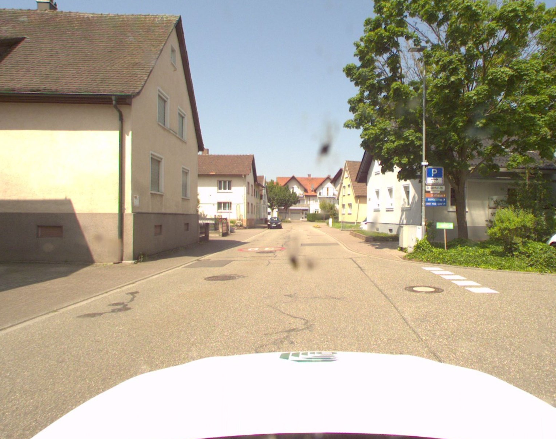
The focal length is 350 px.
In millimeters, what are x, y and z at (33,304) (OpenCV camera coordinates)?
(-4342, 1499, 6718)

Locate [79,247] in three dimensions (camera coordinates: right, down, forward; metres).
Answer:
(-6.37, 0.89, 12.06)

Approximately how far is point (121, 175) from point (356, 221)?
129 ft

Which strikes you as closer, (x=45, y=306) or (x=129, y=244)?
(x=45, y=306)

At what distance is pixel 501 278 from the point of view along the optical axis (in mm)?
8197

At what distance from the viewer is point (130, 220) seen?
12006mm

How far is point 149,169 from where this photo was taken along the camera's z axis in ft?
44.1

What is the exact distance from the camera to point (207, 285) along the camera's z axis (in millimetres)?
8256

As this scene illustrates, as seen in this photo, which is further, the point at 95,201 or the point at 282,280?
the point at 95,201

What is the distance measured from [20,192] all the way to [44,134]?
2.01 metres

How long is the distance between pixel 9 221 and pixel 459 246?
15.7 m

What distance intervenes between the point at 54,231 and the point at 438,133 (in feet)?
45.5

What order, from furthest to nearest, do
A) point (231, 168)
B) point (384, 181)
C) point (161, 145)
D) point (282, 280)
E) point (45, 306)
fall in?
1. point (231, 168)
2. point (384, 181)
3. point (161, 145)
4. point (282, 280)
5. point (45, 306)

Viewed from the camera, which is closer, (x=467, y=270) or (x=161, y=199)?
(x=467, y=270)

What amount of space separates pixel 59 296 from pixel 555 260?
39.5 feet

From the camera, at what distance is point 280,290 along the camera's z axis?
298 inches

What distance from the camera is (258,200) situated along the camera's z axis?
6052cm

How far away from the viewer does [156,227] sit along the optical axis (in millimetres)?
14213

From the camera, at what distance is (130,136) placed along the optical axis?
1193 centimetres

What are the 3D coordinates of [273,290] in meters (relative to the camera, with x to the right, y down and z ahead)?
(-0.06, 1.47, 7.44)

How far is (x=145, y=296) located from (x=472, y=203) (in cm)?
1881

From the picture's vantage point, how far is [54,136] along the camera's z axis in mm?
12050

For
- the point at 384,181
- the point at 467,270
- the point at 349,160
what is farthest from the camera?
the point at 349,160
